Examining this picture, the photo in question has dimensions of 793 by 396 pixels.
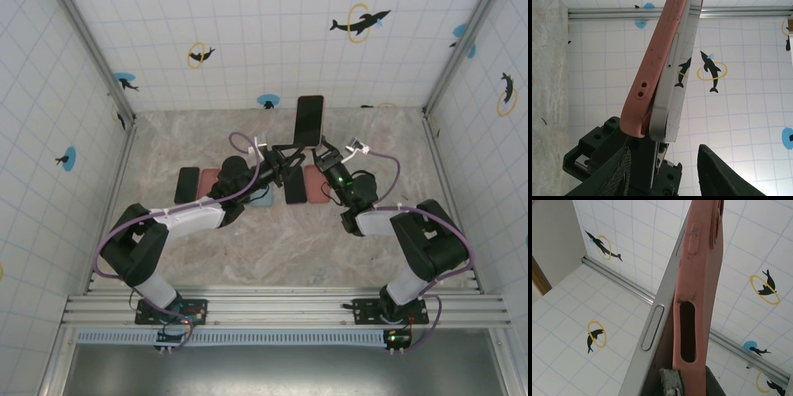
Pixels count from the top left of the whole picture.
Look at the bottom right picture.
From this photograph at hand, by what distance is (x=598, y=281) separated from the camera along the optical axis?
3.214ft

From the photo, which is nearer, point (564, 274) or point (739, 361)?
point (739, 361)

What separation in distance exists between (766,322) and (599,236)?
25.94 inches

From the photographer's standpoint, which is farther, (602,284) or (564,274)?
(564,274)

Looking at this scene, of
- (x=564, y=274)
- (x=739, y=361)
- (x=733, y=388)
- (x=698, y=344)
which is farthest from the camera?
(x=564, y=274)

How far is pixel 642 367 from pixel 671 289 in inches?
1.34

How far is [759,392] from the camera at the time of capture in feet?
2.514

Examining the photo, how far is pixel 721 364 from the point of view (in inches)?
32.04

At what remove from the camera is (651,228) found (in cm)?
66.6

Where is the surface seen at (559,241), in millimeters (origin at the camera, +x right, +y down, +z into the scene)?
(-917, -503, 2101)

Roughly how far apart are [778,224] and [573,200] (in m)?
0.678

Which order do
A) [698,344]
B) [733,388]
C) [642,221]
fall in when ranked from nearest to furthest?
[698,344] < [642,221] < [733,388]

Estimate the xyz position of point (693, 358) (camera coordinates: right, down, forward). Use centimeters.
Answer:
(1.1, 2.1, 7.8)

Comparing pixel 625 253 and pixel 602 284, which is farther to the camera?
pixel 602 284

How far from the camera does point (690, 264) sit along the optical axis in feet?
0.288

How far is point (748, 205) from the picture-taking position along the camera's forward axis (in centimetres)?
44.4

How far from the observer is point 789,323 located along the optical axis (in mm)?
604

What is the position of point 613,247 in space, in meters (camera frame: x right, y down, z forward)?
(-0.180, -0.187, 0.855)

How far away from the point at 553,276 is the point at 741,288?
214.7cm

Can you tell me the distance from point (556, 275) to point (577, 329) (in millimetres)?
1682

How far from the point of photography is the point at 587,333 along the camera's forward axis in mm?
858

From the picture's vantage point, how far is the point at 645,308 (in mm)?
927

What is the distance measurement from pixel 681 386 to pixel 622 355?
0.781 metres
